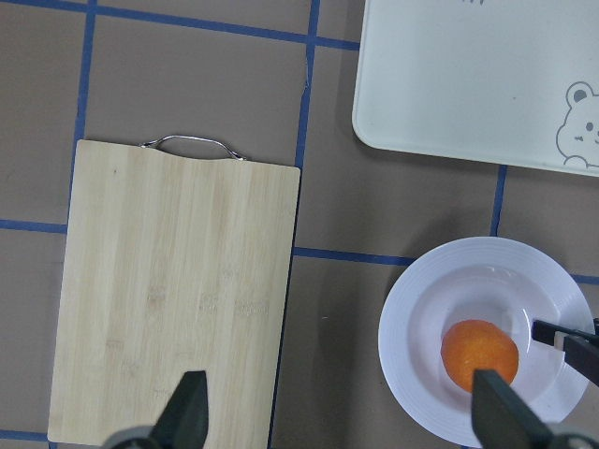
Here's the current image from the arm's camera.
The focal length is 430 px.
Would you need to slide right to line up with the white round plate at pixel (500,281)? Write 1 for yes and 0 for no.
1
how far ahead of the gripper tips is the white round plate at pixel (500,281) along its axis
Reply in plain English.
To be level with the white round plate at pixel (500,281), the gripper must still advance 33.0 cm.
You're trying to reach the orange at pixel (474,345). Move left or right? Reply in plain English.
To grasp the orange at pixel (474,345), the jaws have to slide right.
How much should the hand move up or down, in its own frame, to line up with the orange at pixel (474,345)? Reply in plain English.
For the arm to point straight at the orange at pixel (474,345), its up/down shift in the end effector's frame is 9.8 cm down.
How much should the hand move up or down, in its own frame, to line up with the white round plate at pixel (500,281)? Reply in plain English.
The TCP, moving up or down in the gripper's frame to center on the white round plate at pixel (500,281), needs to go 4.2 cm down.
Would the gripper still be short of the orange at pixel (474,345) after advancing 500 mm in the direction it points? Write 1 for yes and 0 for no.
0
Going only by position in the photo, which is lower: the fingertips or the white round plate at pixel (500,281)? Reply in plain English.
In the photo, the fingertips appear lower than the white round plate at pixel (500,281).
